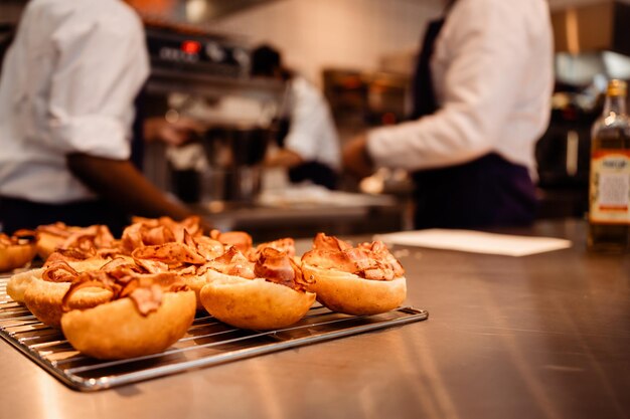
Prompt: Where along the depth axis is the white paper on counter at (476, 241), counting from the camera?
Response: Approximately 153.0 cm

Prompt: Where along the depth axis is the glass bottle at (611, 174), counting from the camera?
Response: Approximately 142.2 cm

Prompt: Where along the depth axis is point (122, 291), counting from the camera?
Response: Approximately 89.2 cm

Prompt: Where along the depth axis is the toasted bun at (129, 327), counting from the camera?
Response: Approximately 87.8 cm

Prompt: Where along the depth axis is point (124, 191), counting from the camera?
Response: Approximately 157.8 cm

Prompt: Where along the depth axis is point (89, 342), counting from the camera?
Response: Approximately 87.8 cm

